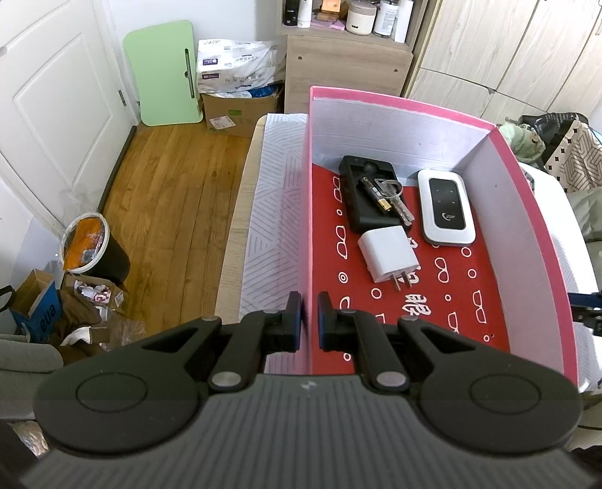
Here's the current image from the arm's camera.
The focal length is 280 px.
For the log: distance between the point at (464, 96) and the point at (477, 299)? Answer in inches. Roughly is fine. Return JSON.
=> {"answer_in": 41}
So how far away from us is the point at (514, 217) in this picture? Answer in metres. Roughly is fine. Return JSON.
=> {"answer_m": 0.22}
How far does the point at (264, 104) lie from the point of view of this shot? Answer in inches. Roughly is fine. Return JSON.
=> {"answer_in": 46}
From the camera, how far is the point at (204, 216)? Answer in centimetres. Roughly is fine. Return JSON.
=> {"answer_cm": 110}
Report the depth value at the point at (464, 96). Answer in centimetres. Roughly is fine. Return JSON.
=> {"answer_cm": 92}
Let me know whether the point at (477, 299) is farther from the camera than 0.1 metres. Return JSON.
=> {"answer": true}
